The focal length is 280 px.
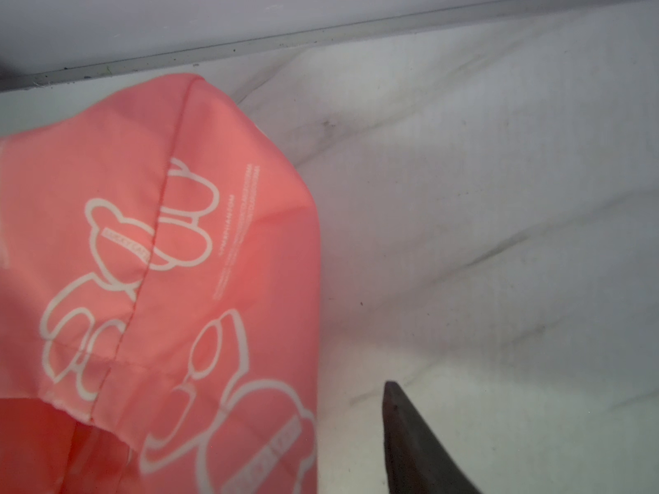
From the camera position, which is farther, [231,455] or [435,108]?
[435,108]

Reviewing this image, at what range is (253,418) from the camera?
0.081m

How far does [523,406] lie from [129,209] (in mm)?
179

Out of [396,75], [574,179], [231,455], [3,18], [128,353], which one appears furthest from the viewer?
[3,18]

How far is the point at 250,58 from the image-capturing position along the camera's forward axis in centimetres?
18.2

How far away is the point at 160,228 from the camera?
0.350 feet

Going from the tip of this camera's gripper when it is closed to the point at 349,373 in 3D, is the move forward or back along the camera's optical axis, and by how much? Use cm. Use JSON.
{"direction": "forward", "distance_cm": 4.3}

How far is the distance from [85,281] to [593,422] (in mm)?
210

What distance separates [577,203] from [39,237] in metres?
0.224

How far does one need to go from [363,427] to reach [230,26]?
252mm

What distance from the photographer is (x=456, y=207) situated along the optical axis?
14.0 centimetres

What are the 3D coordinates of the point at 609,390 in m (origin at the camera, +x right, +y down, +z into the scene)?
(0.113, 0.054, 0.117)

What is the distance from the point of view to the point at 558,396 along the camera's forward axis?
0.395ft

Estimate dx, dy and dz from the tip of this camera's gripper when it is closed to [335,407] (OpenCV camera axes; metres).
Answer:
(0.006, 0.024, 0.042)

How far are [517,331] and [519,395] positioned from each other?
0.082ft

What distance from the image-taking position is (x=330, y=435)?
13.7cm

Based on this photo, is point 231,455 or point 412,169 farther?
point 412,169

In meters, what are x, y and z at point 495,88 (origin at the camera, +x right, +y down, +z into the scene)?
(0.085, -0.076, 0.145)

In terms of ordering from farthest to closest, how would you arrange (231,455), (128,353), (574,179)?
(574,179) > (128,353) > (231,455)

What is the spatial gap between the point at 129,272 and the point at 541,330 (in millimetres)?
175

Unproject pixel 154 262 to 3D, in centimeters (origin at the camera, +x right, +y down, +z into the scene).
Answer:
(-7.1, 0.6, 10.9)

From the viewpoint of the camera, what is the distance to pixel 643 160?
0.417 feet

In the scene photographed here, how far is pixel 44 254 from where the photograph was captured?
0.101 m

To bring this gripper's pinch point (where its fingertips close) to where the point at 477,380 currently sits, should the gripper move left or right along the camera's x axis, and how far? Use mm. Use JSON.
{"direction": "right", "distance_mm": 69}

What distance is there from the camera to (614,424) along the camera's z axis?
11.5 cm

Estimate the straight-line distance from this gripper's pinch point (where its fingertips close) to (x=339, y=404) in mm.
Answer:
49
